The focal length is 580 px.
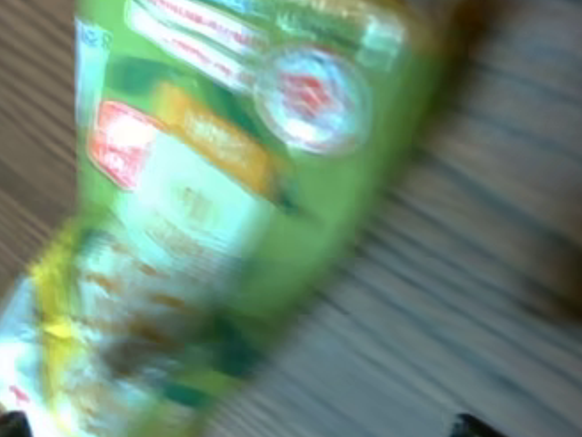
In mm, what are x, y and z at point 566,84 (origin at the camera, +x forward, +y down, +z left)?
(99, -22, -45)

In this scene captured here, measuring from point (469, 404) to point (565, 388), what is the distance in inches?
0.76

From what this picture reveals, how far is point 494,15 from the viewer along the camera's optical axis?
0.329 feet

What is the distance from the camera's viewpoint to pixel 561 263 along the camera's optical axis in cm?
10.8

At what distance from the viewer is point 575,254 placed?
106mm

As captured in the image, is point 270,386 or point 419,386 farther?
point 270,386

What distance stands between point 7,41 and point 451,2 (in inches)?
4.78

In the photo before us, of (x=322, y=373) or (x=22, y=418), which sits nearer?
(x=22, y=418)

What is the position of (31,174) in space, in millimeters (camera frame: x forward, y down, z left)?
(168, -13, 79)

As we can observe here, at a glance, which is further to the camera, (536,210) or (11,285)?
(11,285)

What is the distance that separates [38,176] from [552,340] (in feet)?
0.463

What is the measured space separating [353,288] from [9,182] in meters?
0.115

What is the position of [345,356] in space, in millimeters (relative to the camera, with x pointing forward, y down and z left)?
(136, 32, -12)

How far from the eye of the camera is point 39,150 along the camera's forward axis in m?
0.163

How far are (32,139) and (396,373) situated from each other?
0.119 meters

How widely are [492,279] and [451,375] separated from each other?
24 mm

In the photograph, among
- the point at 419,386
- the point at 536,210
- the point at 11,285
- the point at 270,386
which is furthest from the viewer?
the point at 11,285

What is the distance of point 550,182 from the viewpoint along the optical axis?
0.104 metres

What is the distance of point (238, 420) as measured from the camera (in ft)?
0.519

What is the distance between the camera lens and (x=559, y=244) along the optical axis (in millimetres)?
107

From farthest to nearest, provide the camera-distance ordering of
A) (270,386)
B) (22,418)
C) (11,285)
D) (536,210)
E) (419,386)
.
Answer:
1. (11,285)
2. (270,386)
3. (419,386)
4. (536,210)
5. (22,418)

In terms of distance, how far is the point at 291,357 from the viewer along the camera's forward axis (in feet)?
0.469

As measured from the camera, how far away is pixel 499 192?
109mm
